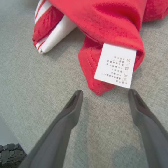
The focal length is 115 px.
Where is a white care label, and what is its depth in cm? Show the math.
Pixel: (115, 65)
Endpoints: (98, 61), (133, 69)
Span in the image = √((133 - 98)² + (69 - 61)²) = 36 px
Actual span ≈ 2.7 cm
Depth = focal length · actual span / span in the image = 115 · 2.7 / 36 = 8.6 cm
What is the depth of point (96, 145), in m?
0.093
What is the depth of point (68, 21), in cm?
12.5
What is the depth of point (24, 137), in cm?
12.2
